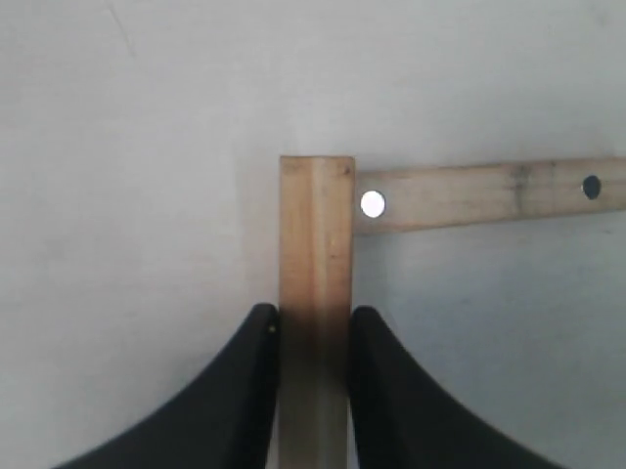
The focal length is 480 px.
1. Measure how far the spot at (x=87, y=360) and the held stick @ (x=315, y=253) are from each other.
Estimated: 7 cm.
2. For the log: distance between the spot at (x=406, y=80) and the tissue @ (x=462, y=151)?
There isn't a tissue in this view.
